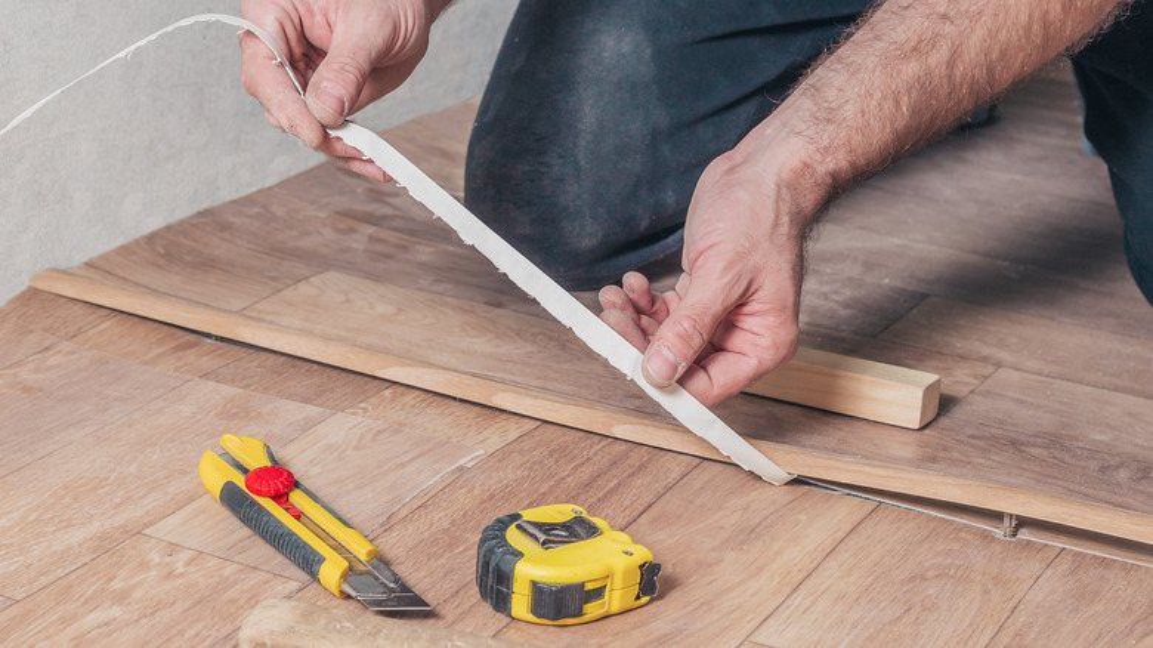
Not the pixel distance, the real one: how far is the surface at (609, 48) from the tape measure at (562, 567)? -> Approximately 46.3 centimetres.
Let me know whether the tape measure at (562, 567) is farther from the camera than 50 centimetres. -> yes
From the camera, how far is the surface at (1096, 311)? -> Its depth is about 112.5 centimetres.
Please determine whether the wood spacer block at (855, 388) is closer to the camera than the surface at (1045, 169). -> yes
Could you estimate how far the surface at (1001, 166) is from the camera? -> Roughly 139.6 centimetres from the viewpoint.
